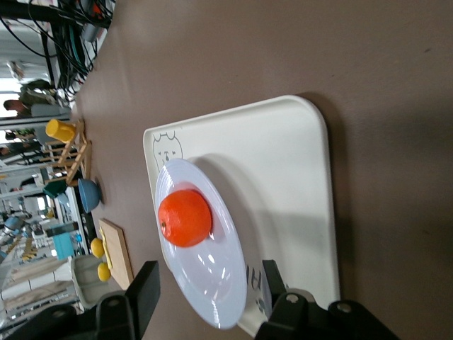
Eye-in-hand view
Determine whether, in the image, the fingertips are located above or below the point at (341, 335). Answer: above
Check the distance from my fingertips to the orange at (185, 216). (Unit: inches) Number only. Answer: 6.3
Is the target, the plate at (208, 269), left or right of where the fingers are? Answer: left
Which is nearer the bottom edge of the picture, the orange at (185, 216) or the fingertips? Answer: the fingertips
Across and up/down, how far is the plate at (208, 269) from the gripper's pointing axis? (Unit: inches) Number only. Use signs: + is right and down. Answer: [-0.6, 4.1]
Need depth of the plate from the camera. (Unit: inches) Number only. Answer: 15.2
